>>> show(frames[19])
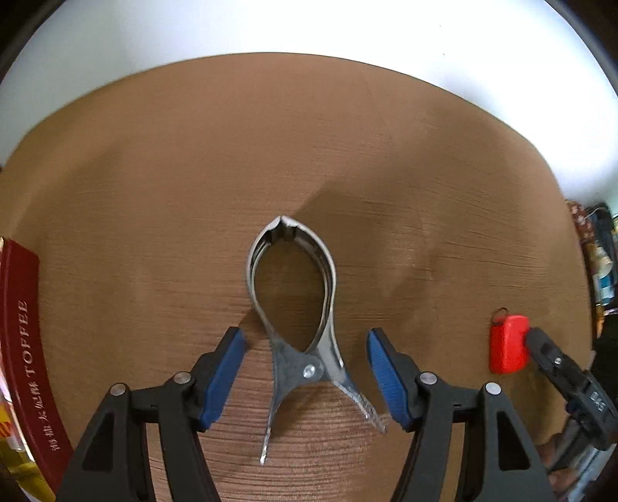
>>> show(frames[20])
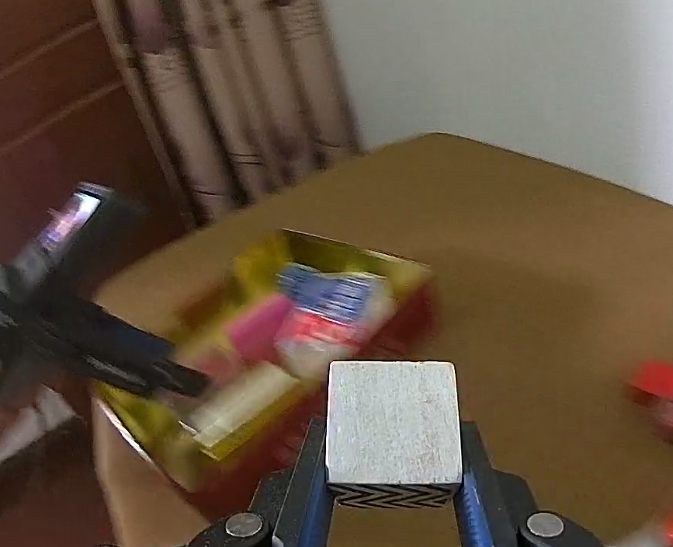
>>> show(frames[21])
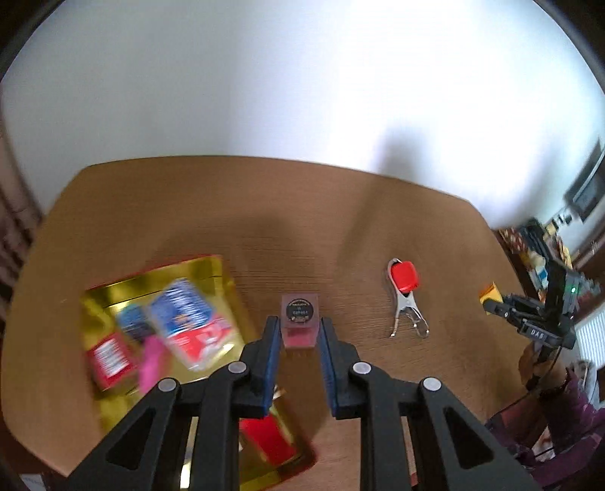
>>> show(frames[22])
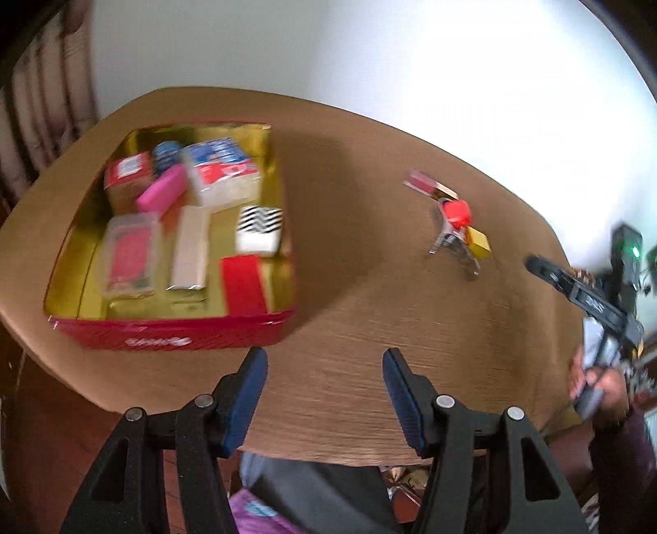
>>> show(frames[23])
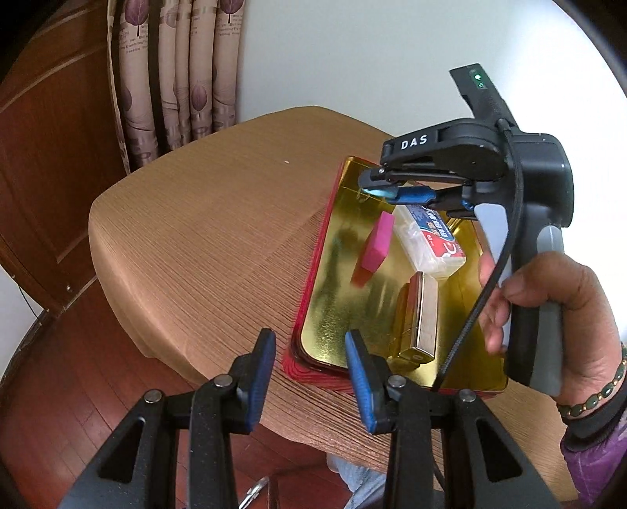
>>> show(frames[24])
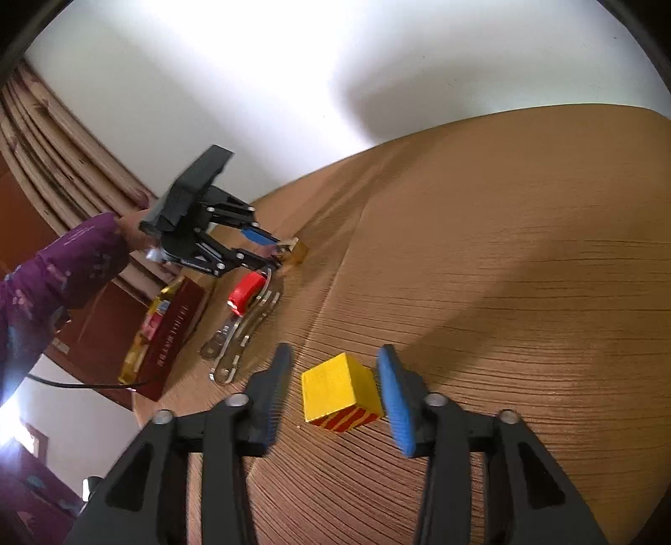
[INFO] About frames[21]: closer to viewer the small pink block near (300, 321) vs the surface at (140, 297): The small pink block near (300, 321)
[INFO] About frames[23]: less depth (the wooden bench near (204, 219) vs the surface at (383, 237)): The surface at (383, 237)
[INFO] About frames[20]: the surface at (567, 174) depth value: 51.5 cm
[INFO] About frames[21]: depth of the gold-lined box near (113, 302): 19.0 cm
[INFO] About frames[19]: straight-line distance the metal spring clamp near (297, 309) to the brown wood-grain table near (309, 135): 13.6 cm
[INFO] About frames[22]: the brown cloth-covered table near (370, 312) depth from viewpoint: 21.4 cm
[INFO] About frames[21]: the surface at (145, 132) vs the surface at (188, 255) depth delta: 7.2 cm
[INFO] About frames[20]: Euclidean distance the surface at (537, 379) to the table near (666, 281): 15.5 cm
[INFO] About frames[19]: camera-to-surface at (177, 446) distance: 4.1 cm
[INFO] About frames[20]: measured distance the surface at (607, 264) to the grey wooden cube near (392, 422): 33.4 cm
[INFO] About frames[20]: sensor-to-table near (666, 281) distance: 32.1 cm
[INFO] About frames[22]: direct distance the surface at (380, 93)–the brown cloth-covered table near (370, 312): 49.1 cm
